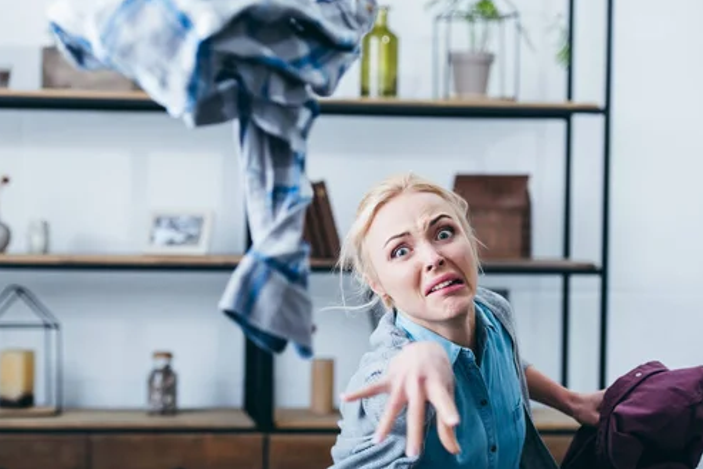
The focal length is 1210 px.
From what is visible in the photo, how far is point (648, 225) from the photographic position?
4.04 m

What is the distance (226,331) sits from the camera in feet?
12.9

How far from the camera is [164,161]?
388 cm

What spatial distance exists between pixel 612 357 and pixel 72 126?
1.92 meters

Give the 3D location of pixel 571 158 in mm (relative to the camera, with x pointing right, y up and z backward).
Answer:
(725, 249, -4030)

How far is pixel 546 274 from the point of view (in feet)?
12.5

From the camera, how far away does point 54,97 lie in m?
3.48

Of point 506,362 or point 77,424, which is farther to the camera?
point 77,424

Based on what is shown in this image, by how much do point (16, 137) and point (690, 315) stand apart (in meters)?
2.27

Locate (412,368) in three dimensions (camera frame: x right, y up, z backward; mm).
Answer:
(67, -146, -1326)

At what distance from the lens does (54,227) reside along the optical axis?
3844mm

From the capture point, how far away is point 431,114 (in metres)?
3.63

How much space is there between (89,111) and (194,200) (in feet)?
1.43

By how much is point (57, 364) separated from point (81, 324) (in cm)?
15

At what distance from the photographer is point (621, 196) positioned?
4.04m

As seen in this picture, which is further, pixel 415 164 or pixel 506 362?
pixel 415 164

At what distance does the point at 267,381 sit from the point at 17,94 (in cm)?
110

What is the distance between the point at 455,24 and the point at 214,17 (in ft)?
8.81

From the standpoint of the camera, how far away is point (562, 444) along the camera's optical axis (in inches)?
140

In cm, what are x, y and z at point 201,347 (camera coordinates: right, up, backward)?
(-48, -36, -392)

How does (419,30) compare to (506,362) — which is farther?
(419,30)

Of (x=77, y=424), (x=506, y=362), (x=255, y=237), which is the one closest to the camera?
(x=255, y=237)

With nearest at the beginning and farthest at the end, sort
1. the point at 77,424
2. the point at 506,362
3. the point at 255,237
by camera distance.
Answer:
the point at 255,237, the point at 506,362, the point at 77,424
